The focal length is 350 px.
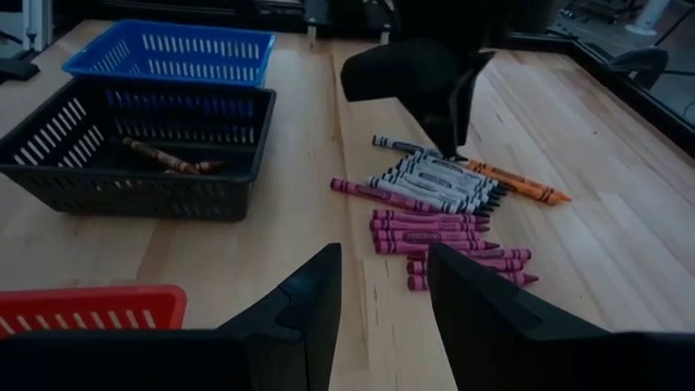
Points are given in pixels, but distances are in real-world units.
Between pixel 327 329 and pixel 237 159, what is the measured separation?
24.4 cm

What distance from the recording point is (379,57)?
22.2 cm

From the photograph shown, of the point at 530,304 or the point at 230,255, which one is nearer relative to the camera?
the point at 530,304

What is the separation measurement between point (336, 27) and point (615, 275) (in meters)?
0.437

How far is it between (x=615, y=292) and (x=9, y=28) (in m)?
0.653

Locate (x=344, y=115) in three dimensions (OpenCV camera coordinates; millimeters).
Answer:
(-7, -85, 368)

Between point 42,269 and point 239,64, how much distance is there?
25.3 cm

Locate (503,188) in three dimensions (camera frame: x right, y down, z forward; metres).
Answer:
(0.132, -0.007, 0.305)

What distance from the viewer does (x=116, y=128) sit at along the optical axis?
0.291 meters

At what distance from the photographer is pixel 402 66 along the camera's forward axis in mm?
224

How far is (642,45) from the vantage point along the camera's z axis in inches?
122.16

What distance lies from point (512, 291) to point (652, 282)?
26.3 cm

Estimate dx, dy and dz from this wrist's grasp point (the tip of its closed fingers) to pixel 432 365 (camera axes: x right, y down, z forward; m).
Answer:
(0.035, 0.075, 0.085)

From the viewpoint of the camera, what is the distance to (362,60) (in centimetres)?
22.2

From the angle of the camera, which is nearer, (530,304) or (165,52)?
(530,304)

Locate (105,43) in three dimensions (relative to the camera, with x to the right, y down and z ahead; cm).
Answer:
(-21.9, -13.7, 31.2)

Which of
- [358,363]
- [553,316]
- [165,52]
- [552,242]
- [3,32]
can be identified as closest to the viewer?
[553,316]

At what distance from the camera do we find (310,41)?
0.492 metres

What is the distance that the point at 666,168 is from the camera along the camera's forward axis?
0.365 meters

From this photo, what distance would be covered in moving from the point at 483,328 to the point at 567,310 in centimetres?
20.3

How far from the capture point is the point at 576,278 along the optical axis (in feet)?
0.817

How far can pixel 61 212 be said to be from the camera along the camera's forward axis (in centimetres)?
24.1

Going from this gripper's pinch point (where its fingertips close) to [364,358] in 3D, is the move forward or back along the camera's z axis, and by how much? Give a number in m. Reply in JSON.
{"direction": "forward", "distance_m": 0.084}

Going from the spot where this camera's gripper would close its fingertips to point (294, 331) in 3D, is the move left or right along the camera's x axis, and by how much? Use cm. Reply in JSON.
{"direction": "left", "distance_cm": 2.0}

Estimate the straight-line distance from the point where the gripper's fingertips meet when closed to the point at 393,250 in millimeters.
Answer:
137

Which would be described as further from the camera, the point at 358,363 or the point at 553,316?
the point at 358,363

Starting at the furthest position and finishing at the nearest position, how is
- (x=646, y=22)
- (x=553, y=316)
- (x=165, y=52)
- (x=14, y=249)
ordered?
(x=646, y=22) > (x=165, y=52) > (x=14, y=249) > (x=553, y=316)
